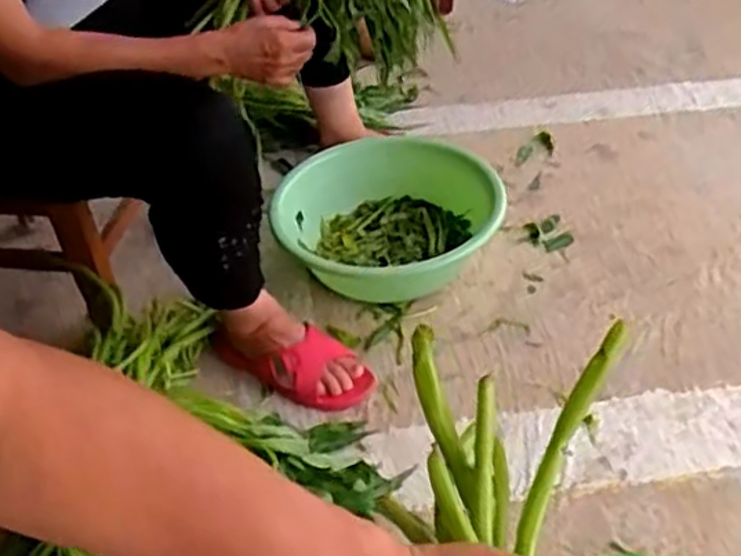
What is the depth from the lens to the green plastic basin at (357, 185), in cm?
123.7
